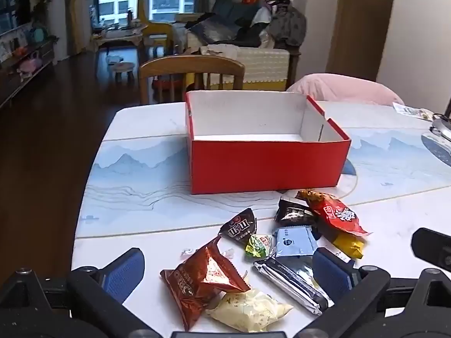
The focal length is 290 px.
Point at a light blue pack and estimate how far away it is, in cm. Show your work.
Location: (296, 242)
Endpoints: (274, 242), (315, 239)
Apparent span = sqrt((315 - 274)**2 + (242 - 239)**2) = 41 px
Actual span ~ 5.8 cm
Distance from the camera = focal length * actual span / apparent span = 290 * 5.8 / 41 = 41.0 cm
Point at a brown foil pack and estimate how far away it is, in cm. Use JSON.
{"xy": [203, 279], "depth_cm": 30.3}
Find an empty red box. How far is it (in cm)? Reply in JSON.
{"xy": [263, 164], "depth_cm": 47.4}
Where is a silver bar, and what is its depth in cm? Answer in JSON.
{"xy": [290, 282], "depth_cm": 34.5}
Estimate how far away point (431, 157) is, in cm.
68.5
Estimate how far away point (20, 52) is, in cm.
266.9
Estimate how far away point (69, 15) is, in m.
3.593
